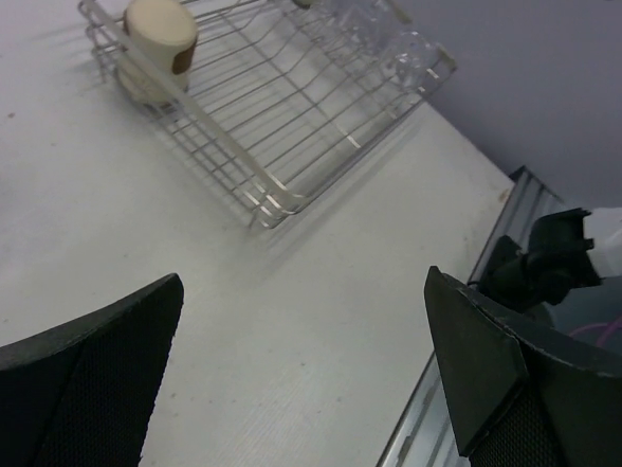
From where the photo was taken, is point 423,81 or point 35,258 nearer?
point 35,258

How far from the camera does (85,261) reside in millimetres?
372

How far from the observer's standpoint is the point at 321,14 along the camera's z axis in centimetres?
60.7

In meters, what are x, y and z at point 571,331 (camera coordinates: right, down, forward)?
(0.382, 0.144, 0.585)

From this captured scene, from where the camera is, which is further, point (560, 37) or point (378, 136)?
point (560, 37)

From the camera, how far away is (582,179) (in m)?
0.695

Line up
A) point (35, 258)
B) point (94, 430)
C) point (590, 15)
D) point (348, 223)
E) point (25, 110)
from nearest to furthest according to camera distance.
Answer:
1. point (94, 430)
2. point (35, 258)
3. point (25, 110)
4. point (348, 223)
5. point (590, 15)

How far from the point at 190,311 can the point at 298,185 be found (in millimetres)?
205

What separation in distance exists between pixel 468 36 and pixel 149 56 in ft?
1.730

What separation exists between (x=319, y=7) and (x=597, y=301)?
63.2 cm

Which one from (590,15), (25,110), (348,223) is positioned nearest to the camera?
(25,110)

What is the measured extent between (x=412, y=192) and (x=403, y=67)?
0.576 feet

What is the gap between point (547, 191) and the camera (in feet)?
2.415

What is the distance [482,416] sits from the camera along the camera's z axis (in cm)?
9.8

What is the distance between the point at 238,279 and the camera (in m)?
0.422

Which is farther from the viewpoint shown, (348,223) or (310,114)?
(310,114)

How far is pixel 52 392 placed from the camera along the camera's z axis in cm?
8.1

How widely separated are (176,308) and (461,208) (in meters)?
0.557

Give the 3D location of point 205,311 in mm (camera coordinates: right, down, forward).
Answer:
(-99, 74, 393)

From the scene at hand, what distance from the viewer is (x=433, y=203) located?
23.59 inches

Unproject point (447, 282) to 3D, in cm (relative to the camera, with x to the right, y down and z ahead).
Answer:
(4.3, 1.5, 12.7)

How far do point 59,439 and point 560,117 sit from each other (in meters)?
0.774

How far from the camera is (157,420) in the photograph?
337mm
